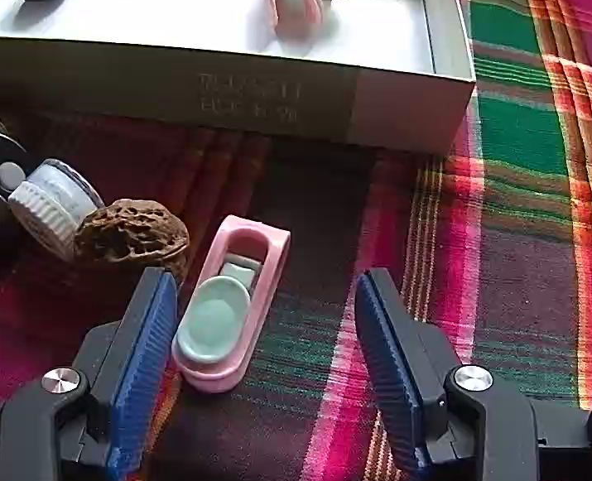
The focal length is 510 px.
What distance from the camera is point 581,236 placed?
0.163 metres

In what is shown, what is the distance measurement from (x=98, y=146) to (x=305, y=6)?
0.351 ft

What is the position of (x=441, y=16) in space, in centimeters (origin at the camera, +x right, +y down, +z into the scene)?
(6.4, -9.3, 19.6)

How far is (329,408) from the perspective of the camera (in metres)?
0.133

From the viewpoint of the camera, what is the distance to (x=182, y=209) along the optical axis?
16.2 cm

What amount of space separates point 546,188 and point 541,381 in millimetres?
74

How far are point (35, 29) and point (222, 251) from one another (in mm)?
164

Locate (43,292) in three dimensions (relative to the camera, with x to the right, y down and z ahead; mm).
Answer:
(-77, 18, 143)

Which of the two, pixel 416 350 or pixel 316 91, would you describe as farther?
pixel 316 91

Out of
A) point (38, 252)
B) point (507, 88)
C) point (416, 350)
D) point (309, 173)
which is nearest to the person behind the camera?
point (416, 350)

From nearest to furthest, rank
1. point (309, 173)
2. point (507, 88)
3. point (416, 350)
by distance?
point (416, 350) < point (309, 173) < point (507, 88)

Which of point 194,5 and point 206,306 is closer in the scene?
point 206,306

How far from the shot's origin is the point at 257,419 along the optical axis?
0.129m

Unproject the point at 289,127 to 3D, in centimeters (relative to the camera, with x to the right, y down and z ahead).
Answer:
(-0.2, -3.9, 17.3)

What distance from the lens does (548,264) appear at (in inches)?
6.18

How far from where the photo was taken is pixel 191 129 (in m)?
0.178

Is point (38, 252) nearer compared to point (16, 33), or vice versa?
point (38, 252)

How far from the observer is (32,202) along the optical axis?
12.8 centimetres

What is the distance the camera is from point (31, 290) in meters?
0.143

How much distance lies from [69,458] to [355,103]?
0.133 m

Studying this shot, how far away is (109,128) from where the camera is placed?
17.7 cm

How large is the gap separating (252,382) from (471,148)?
11.5cm

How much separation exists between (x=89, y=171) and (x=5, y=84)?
0.176 feet
